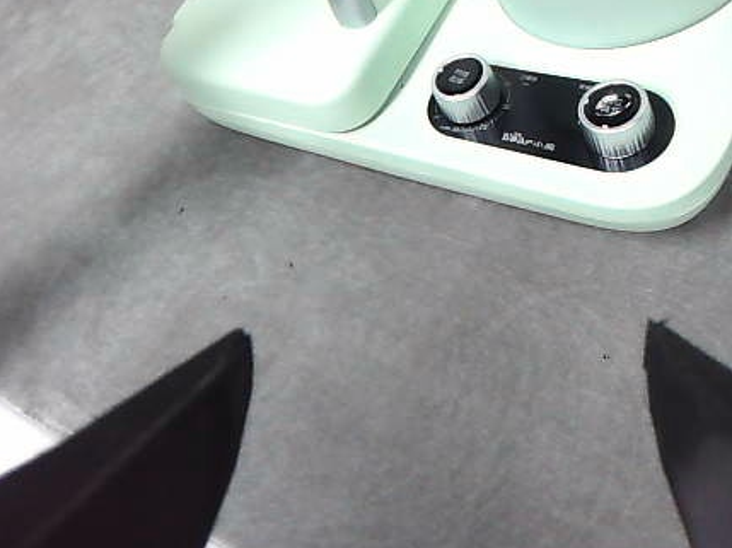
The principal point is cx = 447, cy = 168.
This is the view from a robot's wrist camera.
Can you work out the 3D position of the knob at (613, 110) relative to the camera? Please use x right, y down, z forward and give the numbers in cm. (7.7, -2.7, 35.7)
